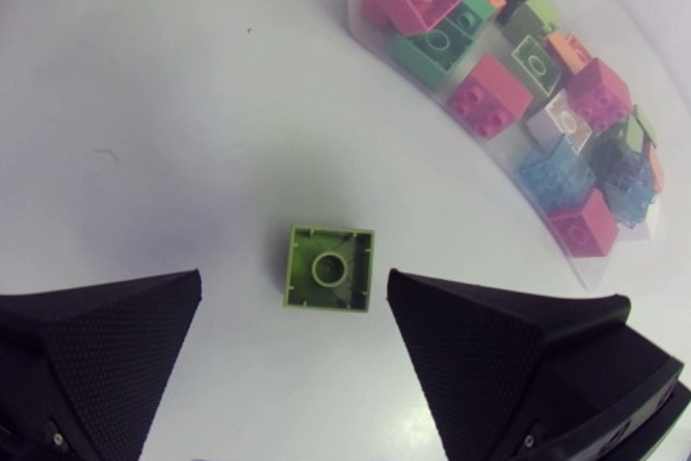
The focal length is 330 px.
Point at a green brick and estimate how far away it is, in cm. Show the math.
Location: (329, 267)
Edge pixels: (287, 265), (371, 271)
Apparent size = √((371 - 287)² + (271 - 265)²) = 84 px
Real size ≈ 3.2 cm
Depth = focal length × real size / apparent size = 330 × 3.2 / 84 = 12.6 cm
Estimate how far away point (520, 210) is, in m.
0.144
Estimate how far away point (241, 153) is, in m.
0.150
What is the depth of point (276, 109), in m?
0.156
